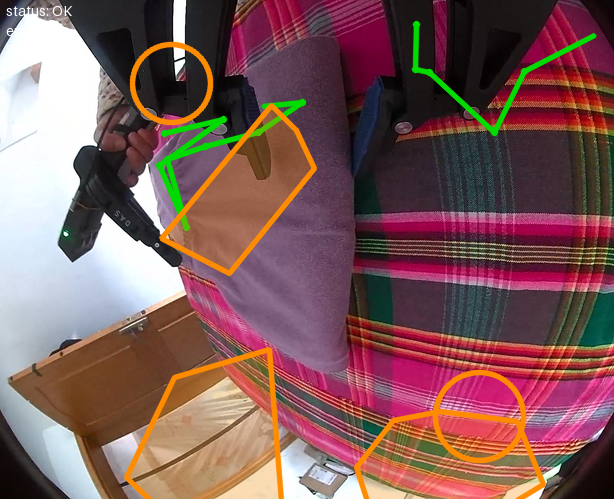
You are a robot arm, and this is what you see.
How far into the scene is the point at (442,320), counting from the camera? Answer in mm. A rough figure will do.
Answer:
Roughly 119 millimetres
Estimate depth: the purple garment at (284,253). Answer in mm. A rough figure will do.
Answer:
Roughly 134 millimetres
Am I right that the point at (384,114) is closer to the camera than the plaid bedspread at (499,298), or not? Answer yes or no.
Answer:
Yes
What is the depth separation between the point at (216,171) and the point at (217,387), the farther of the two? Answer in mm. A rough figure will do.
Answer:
Roughly 1404 millimetres
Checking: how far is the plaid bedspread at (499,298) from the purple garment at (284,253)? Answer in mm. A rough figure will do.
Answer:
Roughly 124 millimetres
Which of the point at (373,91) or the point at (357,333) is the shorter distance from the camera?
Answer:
The point at (373,91)
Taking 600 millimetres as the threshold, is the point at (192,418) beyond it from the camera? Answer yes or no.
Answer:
Yes
